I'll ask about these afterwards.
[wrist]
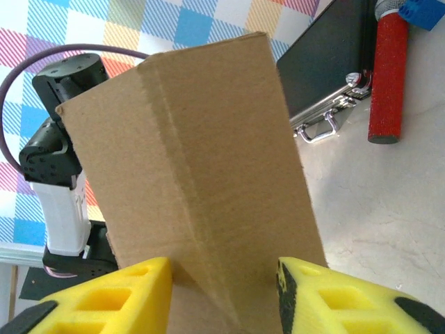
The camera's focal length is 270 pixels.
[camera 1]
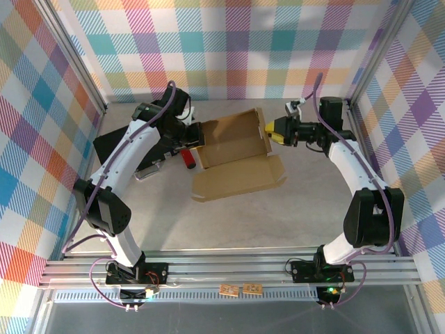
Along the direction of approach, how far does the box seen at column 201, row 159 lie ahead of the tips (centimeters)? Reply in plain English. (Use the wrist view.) 1 cm ahead.
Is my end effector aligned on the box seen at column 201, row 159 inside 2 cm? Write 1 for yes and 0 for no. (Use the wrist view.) 0
